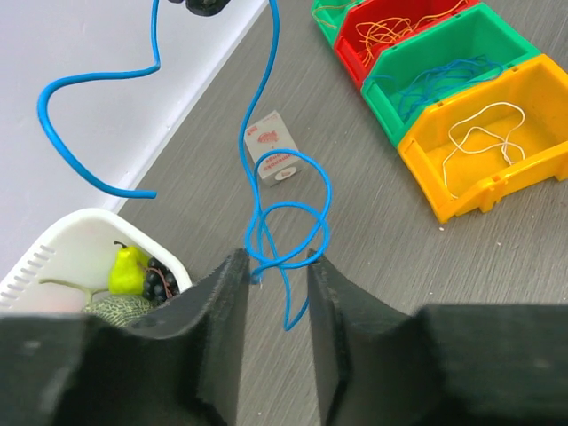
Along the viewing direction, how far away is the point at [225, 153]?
60.1 centimeters
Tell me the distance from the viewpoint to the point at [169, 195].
60.2 centimeters
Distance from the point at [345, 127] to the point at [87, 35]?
42.6 centimeters
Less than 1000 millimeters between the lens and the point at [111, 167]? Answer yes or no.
Yes
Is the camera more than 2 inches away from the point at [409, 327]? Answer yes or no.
No
